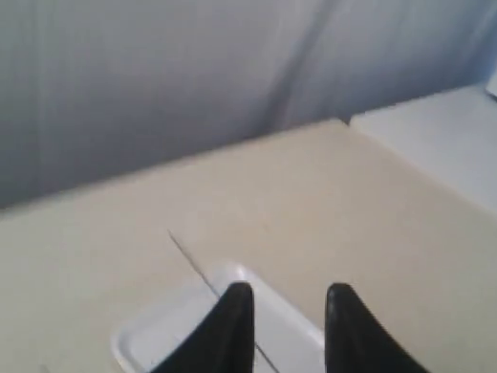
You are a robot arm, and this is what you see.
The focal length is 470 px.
the tray at pixel 145,341 alignment move from the gripper's centerline (m) = 0.14 left, 0.24 down
camera-to-tray at pixel 145,341 distance (m) = 0.48
